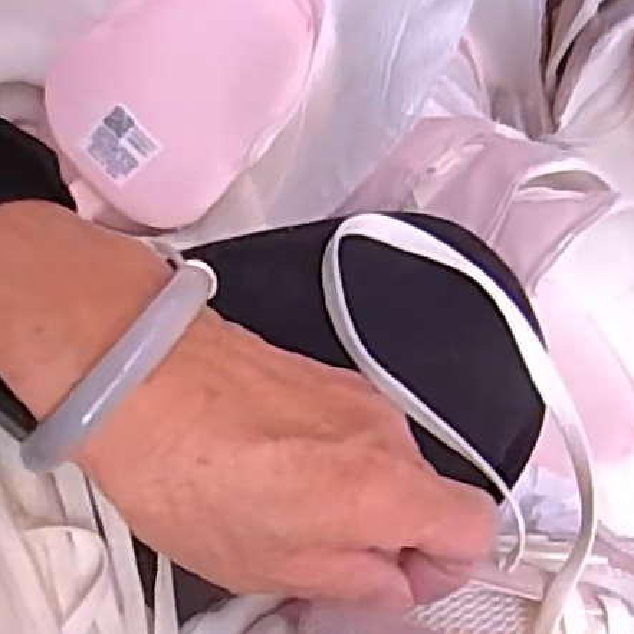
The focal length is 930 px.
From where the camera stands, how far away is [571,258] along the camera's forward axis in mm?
479

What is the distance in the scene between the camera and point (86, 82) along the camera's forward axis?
16.07 inches

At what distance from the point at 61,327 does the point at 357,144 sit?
19.4 cm

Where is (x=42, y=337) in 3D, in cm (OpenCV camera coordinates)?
(-6.2, 0.6, 21.8)

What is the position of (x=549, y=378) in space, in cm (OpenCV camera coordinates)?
(8.2, 2.2, 32.2)

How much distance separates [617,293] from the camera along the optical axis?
48.5cm

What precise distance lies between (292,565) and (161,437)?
5.1 cm

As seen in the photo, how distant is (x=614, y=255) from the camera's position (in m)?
0.476

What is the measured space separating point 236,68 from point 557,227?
0.505 ft

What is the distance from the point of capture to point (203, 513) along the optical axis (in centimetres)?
22.6

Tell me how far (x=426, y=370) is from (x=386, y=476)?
84mm

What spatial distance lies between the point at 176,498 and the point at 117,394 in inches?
1.14

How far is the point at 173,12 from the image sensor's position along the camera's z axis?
0.410 metres

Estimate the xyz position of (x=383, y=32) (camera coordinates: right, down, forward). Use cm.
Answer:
(2.8, -11.0, 39.1)

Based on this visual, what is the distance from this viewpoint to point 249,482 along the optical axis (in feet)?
0.737

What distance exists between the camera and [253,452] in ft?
0.741

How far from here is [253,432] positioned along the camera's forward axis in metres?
0.229
